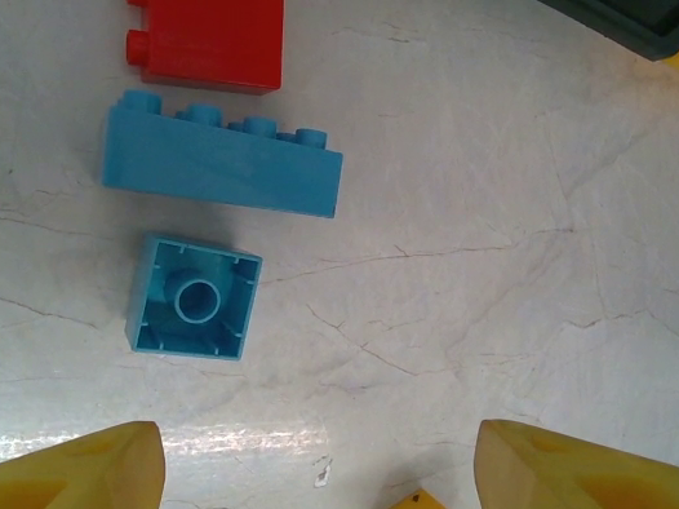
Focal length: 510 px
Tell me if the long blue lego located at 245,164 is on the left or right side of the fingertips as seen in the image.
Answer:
left
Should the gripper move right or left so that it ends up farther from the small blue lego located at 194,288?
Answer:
right
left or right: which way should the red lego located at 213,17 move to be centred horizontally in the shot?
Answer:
right
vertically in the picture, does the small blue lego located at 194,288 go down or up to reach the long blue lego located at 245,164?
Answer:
up
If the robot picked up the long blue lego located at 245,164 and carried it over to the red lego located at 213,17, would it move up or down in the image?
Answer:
up
